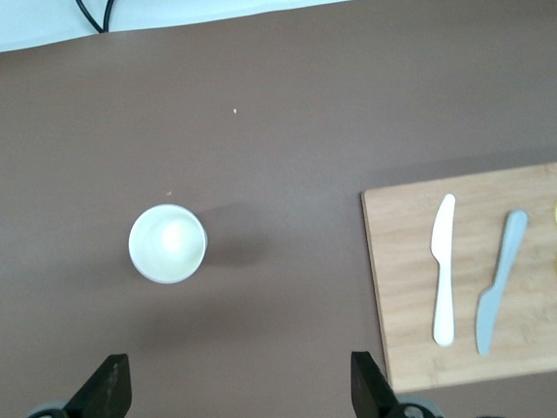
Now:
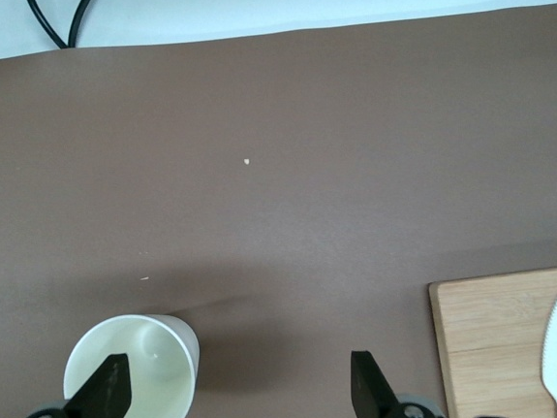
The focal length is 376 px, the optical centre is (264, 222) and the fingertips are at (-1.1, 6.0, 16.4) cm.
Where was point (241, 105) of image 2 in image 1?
[230, 70]
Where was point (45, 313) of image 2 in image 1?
[103, 219]
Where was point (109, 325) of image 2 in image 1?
[148, 219]
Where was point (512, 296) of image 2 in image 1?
[415, 197]
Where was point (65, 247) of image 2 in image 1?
[113, 175]
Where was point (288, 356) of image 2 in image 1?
[267, 241]
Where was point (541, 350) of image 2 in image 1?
[431, 231]
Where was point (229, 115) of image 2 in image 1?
[221, 78]
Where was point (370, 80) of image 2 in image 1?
[323, 48]
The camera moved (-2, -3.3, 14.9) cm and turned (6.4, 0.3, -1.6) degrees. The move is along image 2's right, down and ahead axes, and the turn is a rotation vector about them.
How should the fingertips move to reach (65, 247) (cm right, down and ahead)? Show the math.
Match in image 1: (113, 175)
Lens distortion: small
Without the rotation = (113, 175) rotated by (-6.4, -0.3, 1.6) degrees = (113, 213)
Disparity in x = 113 - 65 = 48 px
Pixels from centre = 113 - 264 = -151 px
Depth = (focal length * move right - pixels from centre * move ahead) / disparity = (376 * (-2) - (-151) * 14.9) / 48 = (-752 - (-2249.9)) / 48 = 1497.9 / 48 = 31.2 cm
Right of the camera: about -16.7 cm
Down from the camera: about 2.1 cm
Offset = (right, down, depth) - fingertips = (-16.7, 2.1, 31.2) - (-1.1, 6.0, 16.4) = (-15.6, -3.9, 14.8) cm
Is that point where the fingertips would close? no
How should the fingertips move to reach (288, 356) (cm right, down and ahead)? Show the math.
Match in image 1: (267, 241)
Lens distortion: small
Without the rotation = (267, 241) rotated by (-6.4, -0.3, 1.6) degrees = (264, 284)
Disparity in y = 284 - 356 = -72 px
Pixels from centre = 284 - 222 = 62 px
Depth = (focal length * move down - pixels from centre * move ahead) / disparity = (376 * (-3.3) - 62 * 14.9) / (-72) = (-1240.8 - 923.8) / (-72) = -2164.6 / (-72) = 30.1 cm
Right of the camera = (x - centre x) * depth / focal length = (288 - 264) * 30.1 / 376 = 1.9 cm
Down from the camera = (y - centre y) * depth / focal length = (356 - 222) * 30.1 / 376 = 10.7 cm
Offset = (right, down, depth) - fingertips = (1.9, 10.7, 30.1) - (-1.1, 6.0, 16.4) = (3.0, 4.7, 13.7) cm
Is that point where the fingertips would close? no
